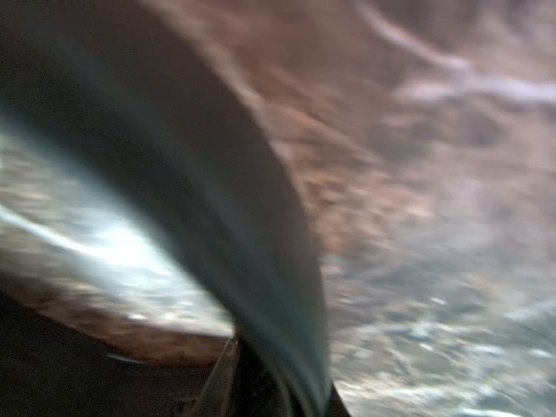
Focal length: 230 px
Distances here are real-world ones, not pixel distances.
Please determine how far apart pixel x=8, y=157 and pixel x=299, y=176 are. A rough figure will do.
Roughly 77 millimeters.
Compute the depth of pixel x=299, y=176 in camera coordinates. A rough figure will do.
The camera is 62 millimeters from pixel x=299, y=176.
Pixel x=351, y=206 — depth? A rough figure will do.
66 millimeters from the camera.
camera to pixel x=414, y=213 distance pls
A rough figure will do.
Looks like 68 millimeters.
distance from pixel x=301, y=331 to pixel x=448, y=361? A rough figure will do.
roughly 71 millimeters
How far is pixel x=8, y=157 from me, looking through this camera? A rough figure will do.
It's about 58 millimeters away.
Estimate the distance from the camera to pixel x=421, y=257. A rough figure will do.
Its depth is about 75 millimeters.
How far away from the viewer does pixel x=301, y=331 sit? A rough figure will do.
85 millimeters, roughly.
